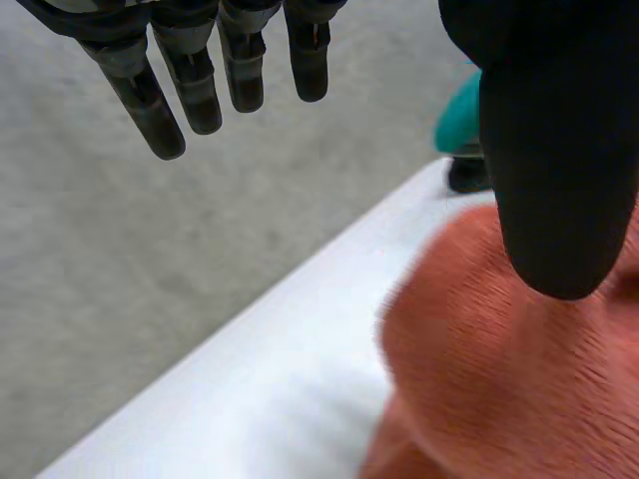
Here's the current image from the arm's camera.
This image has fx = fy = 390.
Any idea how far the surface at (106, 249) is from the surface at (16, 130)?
Approx. 19.1 cm.
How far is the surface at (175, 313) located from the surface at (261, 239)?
Approx. 18.6 cm.
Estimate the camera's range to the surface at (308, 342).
Approx. 43.4 cm.
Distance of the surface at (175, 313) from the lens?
Approx. 61.1 cm.
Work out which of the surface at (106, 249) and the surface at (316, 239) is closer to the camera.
The surface at (106, 249).
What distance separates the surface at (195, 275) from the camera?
Approx. 62.9 cm.
